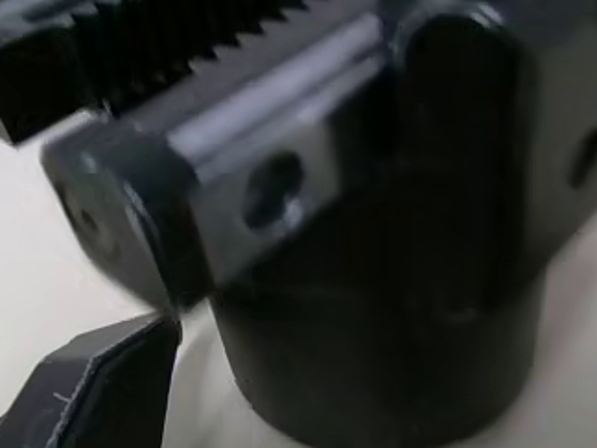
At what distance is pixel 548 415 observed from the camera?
0.316 ft

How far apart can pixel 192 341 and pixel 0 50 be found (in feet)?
0.208

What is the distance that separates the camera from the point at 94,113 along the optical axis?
0.074 meters

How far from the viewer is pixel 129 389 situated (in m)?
0.082

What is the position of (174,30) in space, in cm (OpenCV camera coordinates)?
(-1.1, -1.8, 6.9)

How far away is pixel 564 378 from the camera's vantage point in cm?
10.0

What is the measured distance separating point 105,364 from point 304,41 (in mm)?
40

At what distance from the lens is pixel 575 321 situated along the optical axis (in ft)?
0.352

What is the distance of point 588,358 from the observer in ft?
0.335

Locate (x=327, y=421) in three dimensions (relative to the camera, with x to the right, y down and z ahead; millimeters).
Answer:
(4, 26, 95)

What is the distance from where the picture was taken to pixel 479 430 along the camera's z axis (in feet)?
0.318

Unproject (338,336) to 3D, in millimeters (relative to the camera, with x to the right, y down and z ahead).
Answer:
(5, 13, 85)

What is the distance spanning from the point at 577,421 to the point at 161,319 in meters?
0.058

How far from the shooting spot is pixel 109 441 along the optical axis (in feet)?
0.243

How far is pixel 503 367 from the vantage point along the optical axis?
93 millimetres
